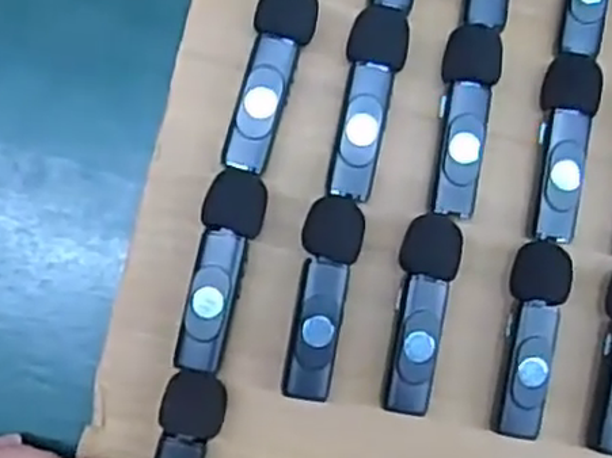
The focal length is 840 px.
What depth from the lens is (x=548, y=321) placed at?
10.97 inches

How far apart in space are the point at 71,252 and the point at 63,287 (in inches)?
0.47

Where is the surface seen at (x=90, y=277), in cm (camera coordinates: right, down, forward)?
(-7.1, 1.6, 28.0)

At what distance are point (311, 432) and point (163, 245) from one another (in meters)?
0.080

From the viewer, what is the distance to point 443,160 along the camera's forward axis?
0.279m

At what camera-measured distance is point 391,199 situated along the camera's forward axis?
0.290 metres

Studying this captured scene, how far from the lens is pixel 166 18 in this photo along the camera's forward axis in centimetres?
28.6

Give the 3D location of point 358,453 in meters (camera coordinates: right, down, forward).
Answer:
(0.018, 0.077, 0.286)

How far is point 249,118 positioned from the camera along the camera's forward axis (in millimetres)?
271

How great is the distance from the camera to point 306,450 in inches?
11.17

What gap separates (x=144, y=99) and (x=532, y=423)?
0.554ft

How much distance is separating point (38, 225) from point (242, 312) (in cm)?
7.3

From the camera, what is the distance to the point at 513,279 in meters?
0.285

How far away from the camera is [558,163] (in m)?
0.279

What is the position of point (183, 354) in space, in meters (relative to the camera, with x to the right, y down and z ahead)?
(-0.039, 0.040, 0.268)

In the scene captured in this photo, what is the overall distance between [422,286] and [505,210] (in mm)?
44

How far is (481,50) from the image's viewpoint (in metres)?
0.283
